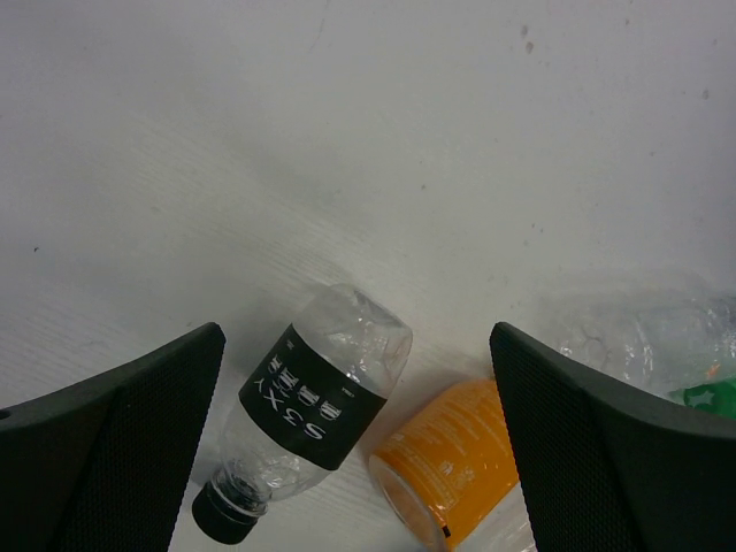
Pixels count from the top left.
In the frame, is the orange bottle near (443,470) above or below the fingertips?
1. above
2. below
2
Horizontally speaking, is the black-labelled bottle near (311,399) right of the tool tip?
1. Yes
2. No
2
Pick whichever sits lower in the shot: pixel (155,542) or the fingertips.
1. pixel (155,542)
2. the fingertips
1
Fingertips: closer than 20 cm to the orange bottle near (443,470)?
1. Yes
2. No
1
